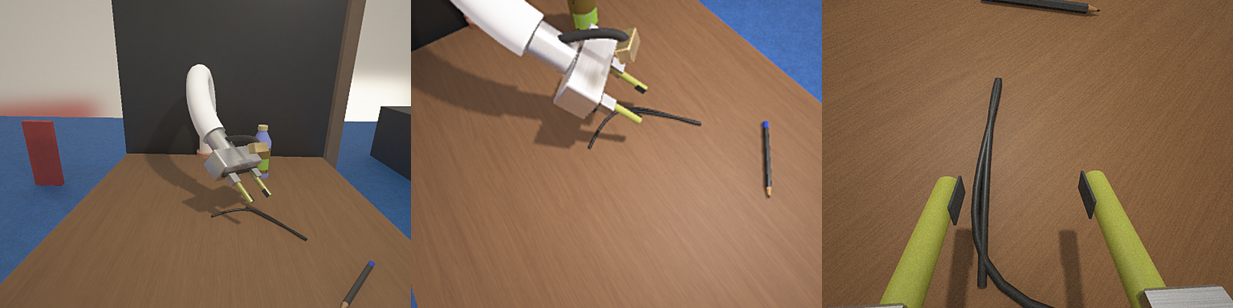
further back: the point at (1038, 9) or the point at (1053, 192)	the point at (1038, 9)
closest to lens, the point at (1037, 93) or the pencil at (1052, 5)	the point at (1037, 93)
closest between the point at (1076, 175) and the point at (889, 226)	the point at (889, 226)
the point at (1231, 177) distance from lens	20 cm
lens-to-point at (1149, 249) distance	16 cm
